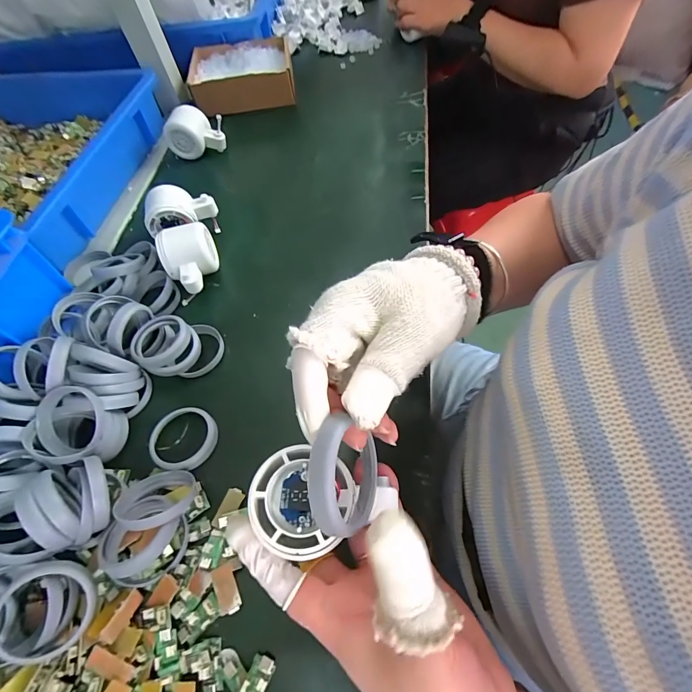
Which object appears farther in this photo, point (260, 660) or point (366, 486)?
point (260, 660)

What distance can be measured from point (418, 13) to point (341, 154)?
12.93 inches

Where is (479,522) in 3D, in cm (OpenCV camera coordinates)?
(10.8, 14.3, 30.0)

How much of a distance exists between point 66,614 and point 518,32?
95.4 centimetres

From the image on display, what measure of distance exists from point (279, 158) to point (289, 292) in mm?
262

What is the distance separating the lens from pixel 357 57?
718 mm

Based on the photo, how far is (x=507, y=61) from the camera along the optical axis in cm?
65.8

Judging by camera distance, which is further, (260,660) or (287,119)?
(287,119)

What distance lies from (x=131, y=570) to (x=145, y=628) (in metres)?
0.046

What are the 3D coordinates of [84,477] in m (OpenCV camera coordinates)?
(-0.210, 0.106, 0.298)

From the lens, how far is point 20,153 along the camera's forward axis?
617 millimetres

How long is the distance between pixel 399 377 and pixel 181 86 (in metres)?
0.750

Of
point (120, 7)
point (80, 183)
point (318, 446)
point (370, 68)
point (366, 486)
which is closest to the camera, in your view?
point (318, 446)

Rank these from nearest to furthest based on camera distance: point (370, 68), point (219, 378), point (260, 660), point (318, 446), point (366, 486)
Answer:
point (318, 446) < point (366, 486) < point (260, 660) < point (219, 378) < point (370, 68)

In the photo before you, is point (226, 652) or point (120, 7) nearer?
point (226, 652)

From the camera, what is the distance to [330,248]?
19.46 inches

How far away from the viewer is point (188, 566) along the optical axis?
285mm

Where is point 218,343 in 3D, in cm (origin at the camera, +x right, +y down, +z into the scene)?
(-13.7, -0.3, 39.9)

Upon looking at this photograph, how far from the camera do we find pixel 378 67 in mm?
699

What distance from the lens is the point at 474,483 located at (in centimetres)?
31.8

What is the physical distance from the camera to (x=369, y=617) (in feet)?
0.605

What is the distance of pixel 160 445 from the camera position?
0.350 meters

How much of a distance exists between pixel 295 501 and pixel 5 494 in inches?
10.28
